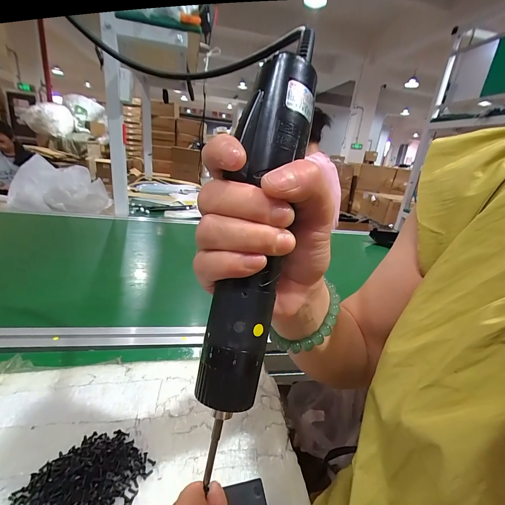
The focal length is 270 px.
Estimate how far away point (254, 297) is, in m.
0.130
